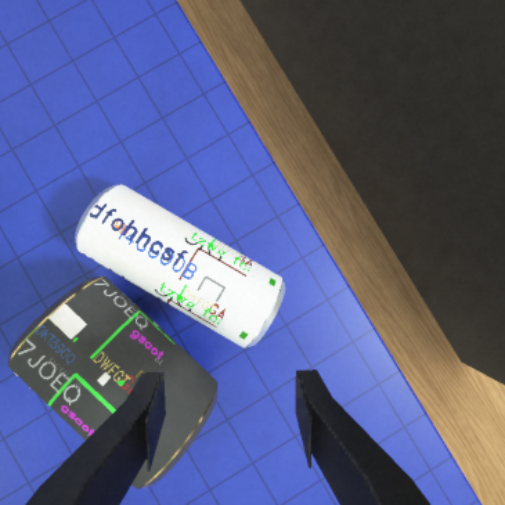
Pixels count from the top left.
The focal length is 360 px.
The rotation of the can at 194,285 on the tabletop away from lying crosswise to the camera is 30 degrees.
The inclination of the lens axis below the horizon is 87 degrees.
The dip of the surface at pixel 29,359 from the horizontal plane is 16 degrees.
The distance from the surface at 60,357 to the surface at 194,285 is 81 millimeters.
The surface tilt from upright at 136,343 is 36 degrees.
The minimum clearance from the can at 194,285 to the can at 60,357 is 5 millimeters.
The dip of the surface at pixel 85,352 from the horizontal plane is 20 degrees.
